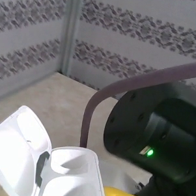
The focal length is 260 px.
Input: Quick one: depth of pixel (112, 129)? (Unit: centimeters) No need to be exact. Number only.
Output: 21
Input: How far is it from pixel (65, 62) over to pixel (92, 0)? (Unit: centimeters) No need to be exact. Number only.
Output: 22
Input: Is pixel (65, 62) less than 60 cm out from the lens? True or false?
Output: false
